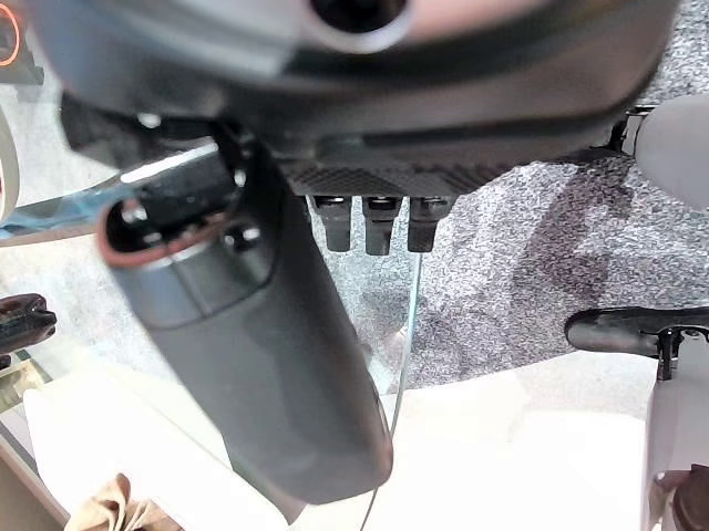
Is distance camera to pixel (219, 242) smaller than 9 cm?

Yep

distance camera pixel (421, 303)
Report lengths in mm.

624 mm

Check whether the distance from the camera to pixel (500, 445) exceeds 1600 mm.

Nope

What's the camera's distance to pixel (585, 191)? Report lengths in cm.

47.4 cm

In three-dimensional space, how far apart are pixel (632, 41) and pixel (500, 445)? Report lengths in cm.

75.8 cm

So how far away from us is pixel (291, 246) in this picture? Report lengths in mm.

66 mm

